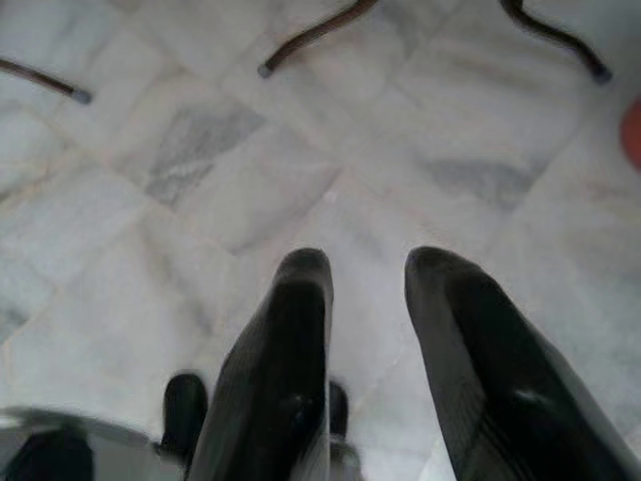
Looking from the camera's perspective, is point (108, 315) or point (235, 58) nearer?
point (108, 315)

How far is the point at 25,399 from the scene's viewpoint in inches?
27.02

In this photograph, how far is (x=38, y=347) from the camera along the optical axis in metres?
0.71

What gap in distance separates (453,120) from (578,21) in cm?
37.0

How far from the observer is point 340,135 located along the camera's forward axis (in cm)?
77.4

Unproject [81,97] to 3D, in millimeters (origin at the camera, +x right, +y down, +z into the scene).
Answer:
(-503, -293, 842)

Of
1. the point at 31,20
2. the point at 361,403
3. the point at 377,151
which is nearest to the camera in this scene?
the point at 361,403

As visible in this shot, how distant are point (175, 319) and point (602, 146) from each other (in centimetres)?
85.3

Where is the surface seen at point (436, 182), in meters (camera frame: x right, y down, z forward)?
(0.207, -0.099, 0.734)

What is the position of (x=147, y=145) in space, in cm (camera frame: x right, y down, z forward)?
(-34.9, -18.4, 80.8)

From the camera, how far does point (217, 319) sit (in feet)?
2.26

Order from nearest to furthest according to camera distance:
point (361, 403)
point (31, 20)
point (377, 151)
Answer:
point (361, 403)
point (377, 151)
point (31, 20)

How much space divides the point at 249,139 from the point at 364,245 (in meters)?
0.30

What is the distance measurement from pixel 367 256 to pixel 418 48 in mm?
455

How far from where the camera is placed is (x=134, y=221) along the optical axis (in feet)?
2.49

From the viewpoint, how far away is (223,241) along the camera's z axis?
732 millimetres

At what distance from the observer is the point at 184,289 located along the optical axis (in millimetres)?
711

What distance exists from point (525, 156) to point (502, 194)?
9.9 centimetres

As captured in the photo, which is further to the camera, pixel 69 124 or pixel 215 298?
pixel 69 124

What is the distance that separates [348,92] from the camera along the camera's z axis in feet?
2.63

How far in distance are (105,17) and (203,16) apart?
0.22 metres

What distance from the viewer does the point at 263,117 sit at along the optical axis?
0.80 m

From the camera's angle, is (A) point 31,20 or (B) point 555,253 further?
(A) point 31,20
